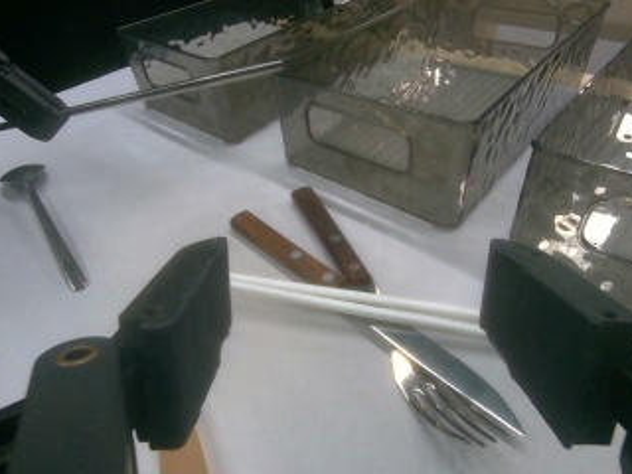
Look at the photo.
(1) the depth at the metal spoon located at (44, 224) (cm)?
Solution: Its depth is about 31.0 centimetres.
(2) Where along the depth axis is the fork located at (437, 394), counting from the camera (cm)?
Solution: Roughly 19.0 centimetres from the viewpoint.
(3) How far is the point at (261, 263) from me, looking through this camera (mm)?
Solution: 268 millimetres, roughly.
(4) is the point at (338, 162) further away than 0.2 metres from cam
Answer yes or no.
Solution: yes
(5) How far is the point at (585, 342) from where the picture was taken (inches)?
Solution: Around 2.7 inches.
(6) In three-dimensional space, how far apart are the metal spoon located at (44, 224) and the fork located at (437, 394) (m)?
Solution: My estimate is 0.289 metres.
